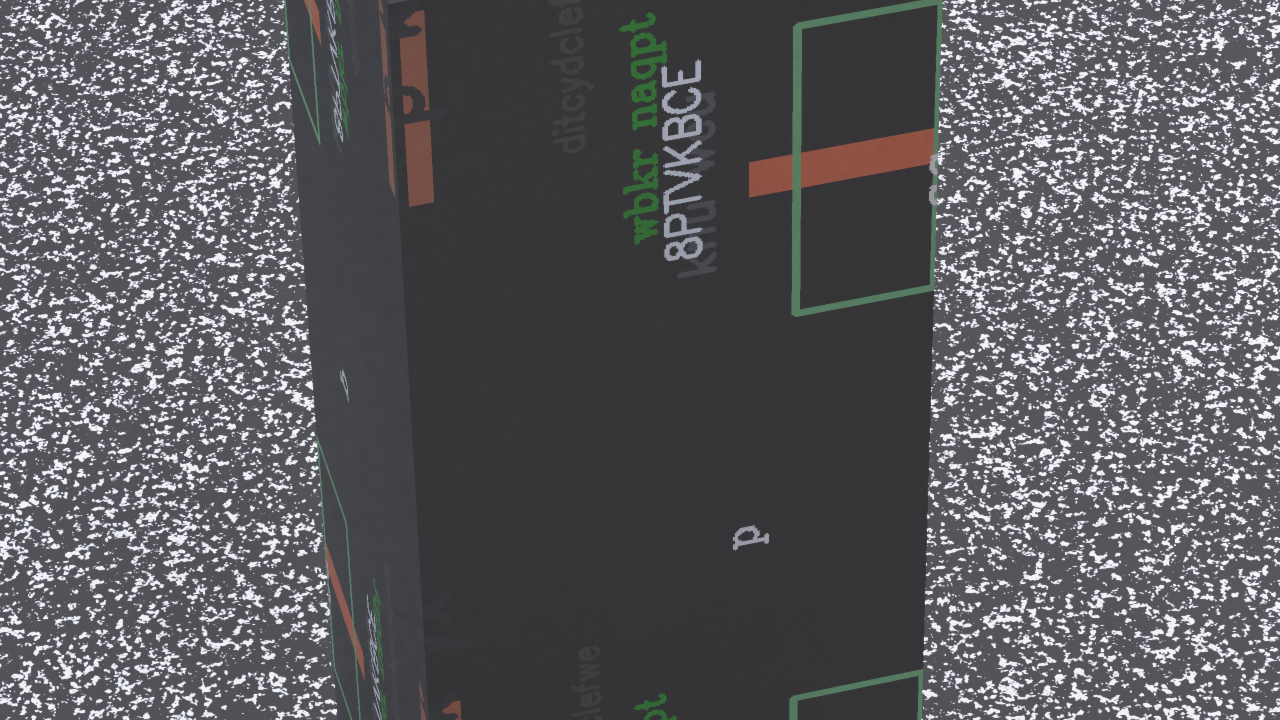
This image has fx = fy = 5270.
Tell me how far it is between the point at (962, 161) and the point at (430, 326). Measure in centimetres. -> roughly 28.1 cm
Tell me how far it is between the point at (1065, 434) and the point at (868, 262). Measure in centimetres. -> roughly 20.3 cm
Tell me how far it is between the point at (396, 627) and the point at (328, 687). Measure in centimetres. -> roughly 10.9 cm
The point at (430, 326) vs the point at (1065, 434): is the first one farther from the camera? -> no
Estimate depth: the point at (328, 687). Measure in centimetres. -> roughly 85.1 cm
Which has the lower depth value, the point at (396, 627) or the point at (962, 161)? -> the point at (396, 627)
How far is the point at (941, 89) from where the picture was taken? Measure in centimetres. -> roughly 96.6 cm
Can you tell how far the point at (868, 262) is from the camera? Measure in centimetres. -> roughly 69.7 cm
